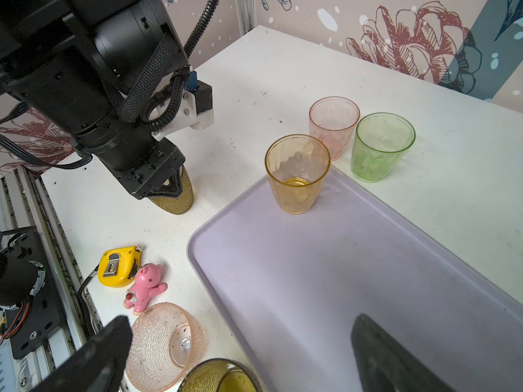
A vertical partition drawn in the image halfway between the pink toy located at (145, 288) and the amber smooth tumbler located at (293, 189) splits the picture in two. Which part holds the amber smooth tumbler located at (293, 189): left or right?

right

Pushed sideways the short way to the frame's border, which border does the yellow tape measure located at (121, 261) hit, right or left?

left

If the centre marker had to be moved to sit on the yellow tape measure located at (121, 261), should the marker go right or left?

left

Which half of the picture (left or right) would you mask so that the pink toy located at (145, 288) disappears?

left

If the picture loses rows of pixels from its top, does the amber smooth tumbler located at (293, 189) outlast the yellow tape measure located at (121, 261)?

no

